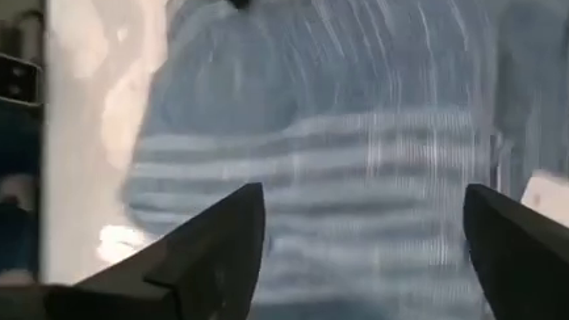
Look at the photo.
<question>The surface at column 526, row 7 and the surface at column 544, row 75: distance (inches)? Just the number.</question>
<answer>1.8</answer>
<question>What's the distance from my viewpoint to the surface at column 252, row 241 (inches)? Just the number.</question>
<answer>3.6</answer>
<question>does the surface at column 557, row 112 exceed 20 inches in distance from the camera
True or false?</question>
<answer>False</answer>
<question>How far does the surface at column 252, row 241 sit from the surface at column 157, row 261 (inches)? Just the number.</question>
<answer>1.1</answer>
